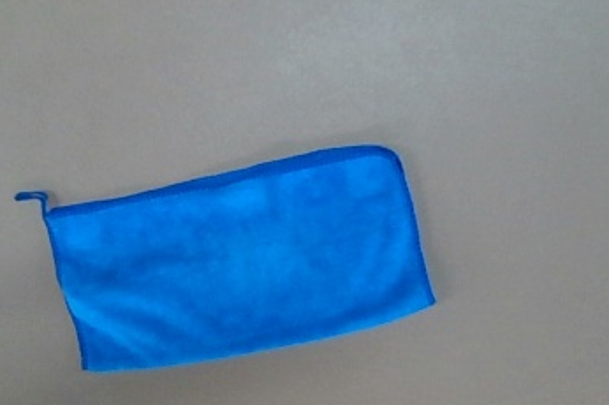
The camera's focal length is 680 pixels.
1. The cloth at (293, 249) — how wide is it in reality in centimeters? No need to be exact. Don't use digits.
Fifteen centimetres
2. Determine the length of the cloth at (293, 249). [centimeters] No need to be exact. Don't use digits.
Thirty centimetres
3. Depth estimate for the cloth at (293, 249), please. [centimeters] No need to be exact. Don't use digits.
Fifty-six centimetres
